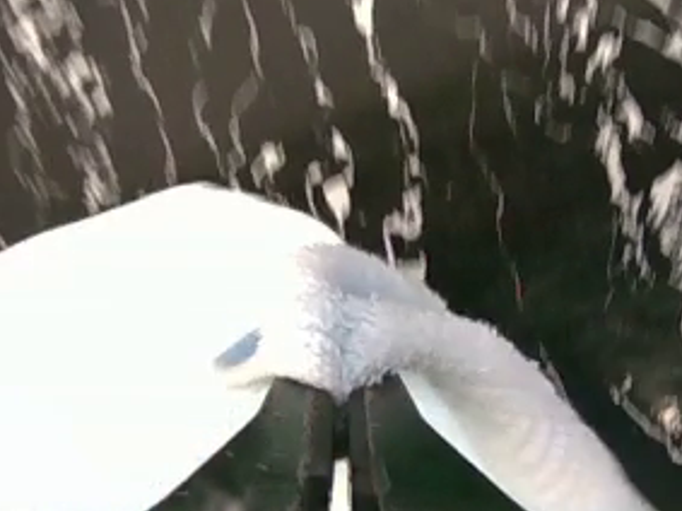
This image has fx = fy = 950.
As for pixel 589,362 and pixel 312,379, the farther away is pixel 589,362.
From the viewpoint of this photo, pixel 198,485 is 0.090 m away.
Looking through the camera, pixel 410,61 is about 0.516 m away.
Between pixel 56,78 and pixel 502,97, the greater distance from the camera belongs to pixel 56,78.
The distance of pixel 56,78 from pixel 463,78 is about 0.266 m.
